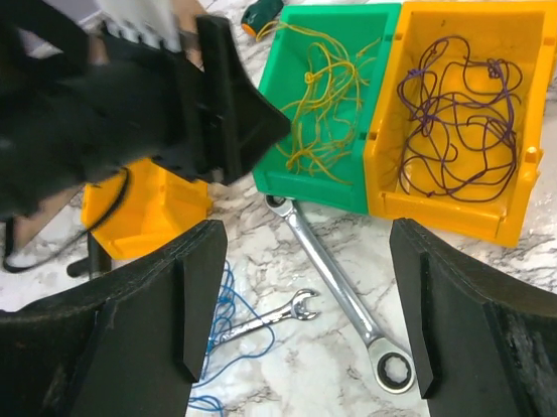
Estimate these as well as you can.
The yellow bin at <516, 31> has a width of 12 centimeters.
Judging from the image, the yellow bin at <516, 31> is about 18 centimeters long.
